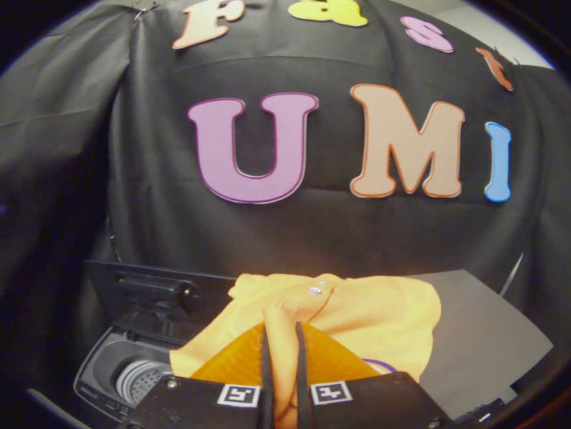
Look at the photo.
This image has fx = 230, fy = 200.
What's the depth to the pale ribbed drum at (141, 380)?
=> 28.3 centimeters
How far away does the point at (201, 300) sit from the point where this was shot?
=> 36.0 centimeters
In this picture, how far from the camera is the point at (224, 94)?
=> 47.2 centimeters
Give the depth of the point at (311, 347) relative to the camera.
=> 9.7 centimeters
